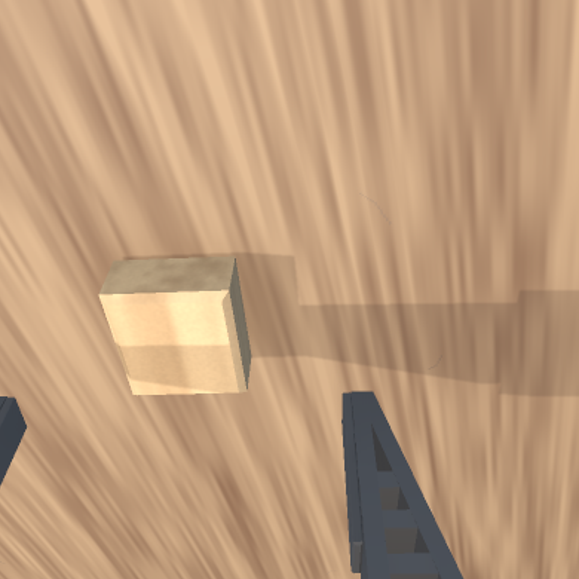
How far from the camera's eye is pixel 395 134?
0.315 ft

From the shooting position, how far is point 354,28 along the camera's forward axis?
8.6cm

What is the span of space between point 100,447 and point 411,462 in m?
0.073

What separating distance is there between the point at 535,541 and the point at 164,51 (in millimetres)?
153

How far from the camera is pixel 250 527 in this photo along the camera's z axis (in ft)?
0.554

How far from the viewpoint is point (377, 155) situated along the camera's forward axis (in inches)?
3.87

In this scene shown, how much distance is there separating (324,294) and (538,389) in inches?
2.03

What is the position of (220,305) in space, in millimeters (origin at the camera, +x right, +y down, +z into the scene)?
(-11, 3, 104)

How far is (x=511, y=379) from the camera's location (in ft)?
0.424

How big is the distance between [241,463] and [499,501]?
65 millimetres

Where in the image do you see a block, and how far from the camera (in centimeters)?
(178, 324), 10.7 centimeters

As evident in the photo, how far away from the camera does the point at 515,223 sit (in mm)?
105

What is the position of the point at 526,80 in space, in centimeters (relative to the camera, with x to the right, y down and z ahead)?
(3.4, -3.0, 9.0)

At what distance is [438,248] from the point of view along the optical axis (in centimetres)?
10.9

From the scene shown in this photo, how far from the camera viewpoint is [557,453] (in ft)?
0.473
